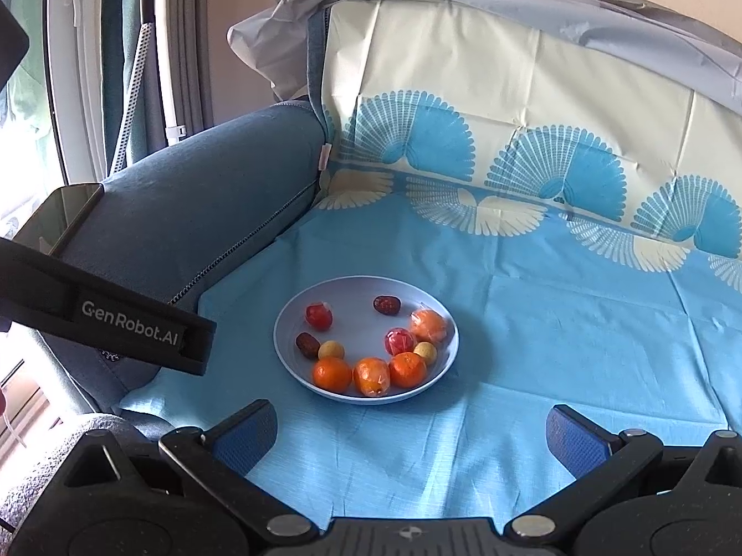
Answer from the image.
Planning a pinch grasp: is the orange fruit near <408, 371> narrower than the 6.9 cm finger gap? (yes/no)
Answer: Yes
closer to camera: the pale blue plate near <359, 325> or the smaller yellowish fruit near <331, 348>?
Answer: The smaller yellowish fruit is in front.
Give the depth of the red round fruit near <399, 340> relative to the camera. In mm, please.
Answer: I'd say 429 mm.
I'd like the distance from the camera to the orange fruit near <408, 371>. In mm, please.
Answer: It's about 399 mm away.
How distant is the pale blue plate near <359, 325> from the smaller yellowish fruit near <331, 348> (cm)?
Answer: It comes to 6.9 cm.
